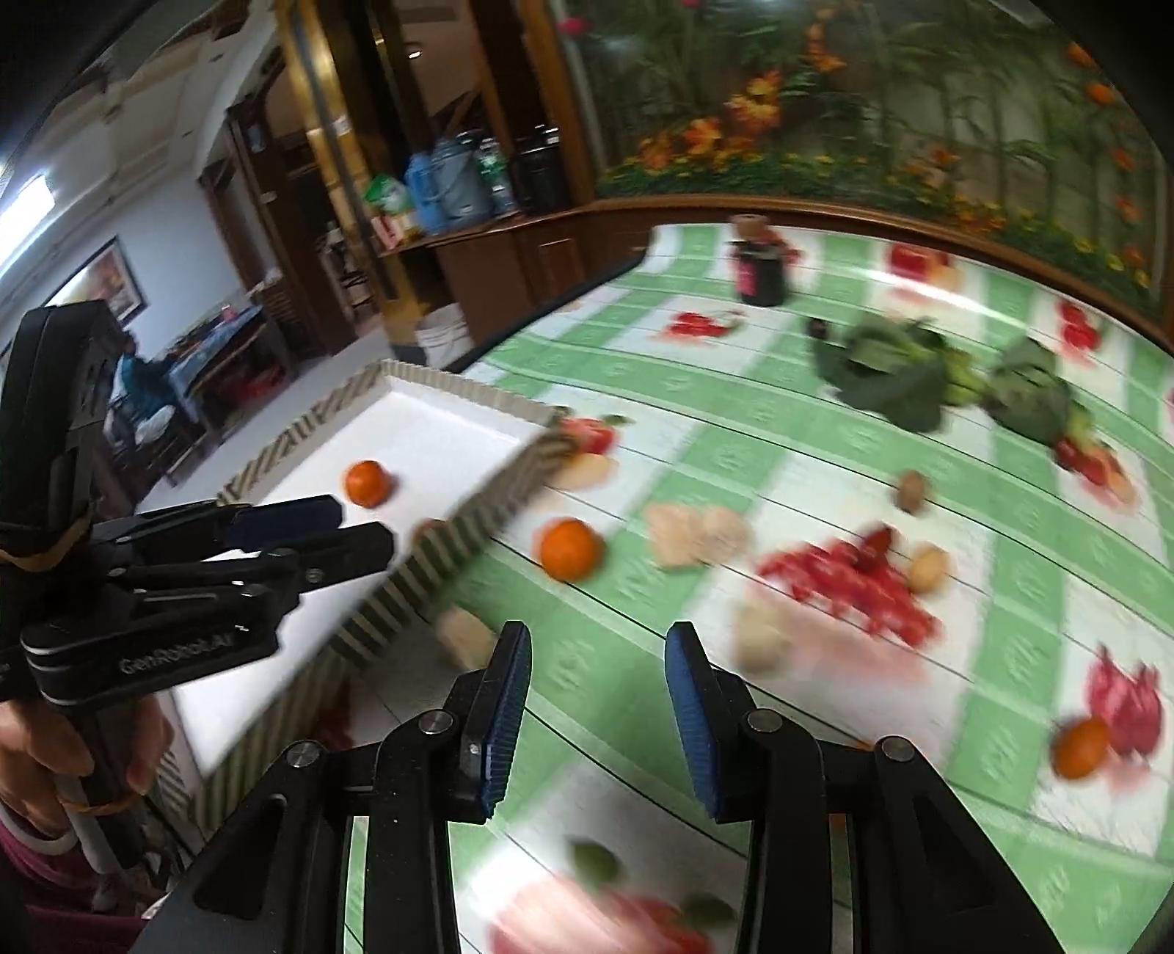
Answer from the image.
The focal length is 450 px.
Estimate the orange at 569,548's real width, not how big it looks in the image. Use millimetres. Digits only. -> 33
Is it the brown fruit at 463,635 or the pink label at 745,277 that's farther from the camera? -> pink label
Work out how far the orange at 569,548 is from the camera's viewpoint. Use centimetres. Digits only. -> 21
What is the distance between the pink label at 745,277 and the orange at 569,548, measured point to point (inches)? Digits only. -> 13
